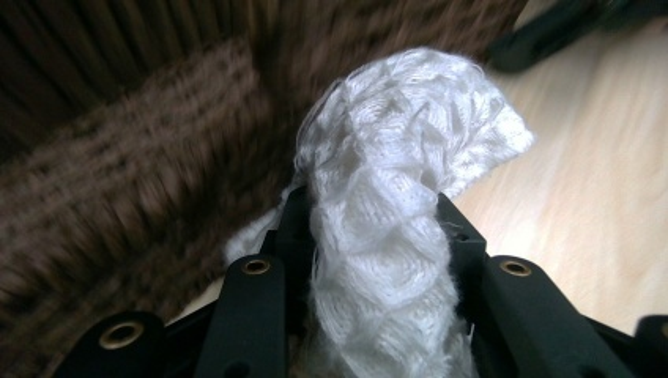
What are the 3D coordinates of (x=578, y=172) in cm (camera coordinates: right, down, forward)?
(10.9, -0.8, 15.2)

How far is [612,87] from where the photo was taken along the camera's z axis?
174 millimetres

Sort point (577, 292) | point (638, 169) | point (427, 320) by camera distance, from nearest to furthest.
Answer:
point (427, 320)
point (577, 292)
point (638, 169)

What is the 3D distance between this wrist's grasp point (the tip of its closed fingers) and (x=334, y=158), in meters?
0.040

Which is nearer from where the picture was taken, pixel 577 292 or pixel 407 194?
pixel 407 194

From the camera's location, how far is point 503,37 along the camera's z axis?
159mm

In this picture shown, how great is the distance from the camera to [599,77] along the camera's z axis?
0.177 m

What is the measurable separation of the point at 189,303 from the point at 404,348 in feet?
0.301

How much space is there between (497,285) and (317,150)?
0.050 metres

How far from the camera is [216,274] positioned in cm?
11.1

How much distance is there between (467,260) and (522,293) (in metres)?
0.014

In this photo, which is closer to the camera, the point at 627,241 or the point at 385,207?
the point at 385,207

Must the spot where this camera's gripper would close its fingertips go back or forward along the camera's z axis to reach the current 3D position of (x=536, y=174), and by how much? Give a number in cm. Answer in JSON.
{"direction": "forward", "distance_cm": 3.8}

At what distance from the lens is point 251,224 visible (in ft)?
0.354

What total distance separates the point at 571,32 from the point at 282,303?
173 mm

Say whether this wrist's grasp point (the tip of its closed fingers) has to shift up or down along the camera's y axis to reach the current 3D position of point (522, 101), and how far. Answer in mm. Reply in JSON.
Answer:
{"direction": "up", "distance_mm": 51}

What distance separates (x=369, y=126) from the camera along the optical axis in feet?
0.249

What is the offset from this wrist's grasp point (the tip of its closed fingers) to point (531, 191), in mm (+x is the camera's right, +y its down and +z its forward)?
(76, -7, 34)

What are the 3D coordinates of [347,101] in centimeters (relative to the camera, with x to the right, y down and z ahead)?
(0.3, -2.1, 8.1)

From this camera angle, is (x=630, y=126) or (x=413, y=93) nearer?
(x=413, y=93)

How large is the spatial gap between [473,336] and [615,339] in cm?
2.4

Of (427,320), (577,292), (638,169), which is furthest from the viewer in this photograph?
(638,169)

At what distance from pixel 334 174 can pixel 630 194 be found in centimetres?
14.6

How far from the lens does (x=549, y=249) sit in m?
0.136

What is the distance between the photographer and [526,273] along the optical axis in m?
0.069

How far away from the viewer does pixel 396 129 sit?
3.00 inches

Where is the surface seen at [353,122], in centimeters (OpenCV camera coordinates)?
(0.4, -1.5, 7.7)
